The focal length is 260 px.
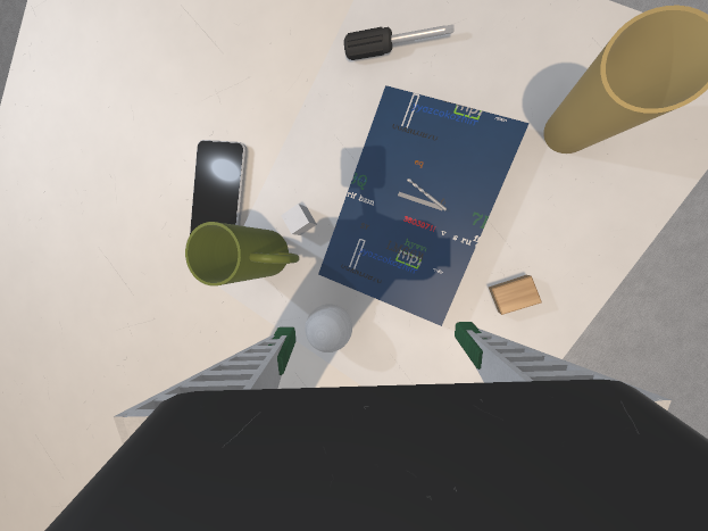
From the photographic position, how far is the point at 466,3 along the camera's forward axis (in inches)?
11.69

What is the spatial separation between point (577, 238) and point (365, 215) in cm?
23.6

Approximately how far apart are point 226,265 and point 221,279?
37 mm

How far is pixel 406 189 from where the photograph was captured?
11.94 inches

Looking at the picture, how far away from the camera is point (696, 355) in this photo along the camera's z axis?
101.1 centimetres

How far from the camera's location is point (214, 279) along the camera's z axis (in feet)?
0.943

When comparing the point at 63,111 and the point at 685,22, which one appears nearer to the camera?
the point at 685,22

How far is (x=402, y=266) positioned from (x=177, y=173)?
14.28 inches

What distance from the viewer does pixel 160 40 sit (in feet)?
1.287

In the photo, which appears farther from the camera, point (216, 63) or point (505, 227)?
point (216, 63)

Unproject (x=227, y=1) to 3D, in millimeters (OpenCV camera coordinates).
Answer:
(-174, -364, 365)

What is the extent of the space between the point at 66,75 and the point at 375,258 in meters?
0.594

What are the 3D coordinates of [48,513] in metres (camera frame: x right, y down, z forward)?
(-0.575, 0.467, 0.502)

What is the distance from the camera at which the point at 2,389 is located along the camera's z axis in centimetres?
51.2

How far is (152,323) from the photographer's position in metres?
0.424

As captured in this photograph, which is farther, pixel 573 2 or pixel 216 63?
pixel 216 63

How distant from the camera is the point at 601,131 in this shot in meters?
0.218
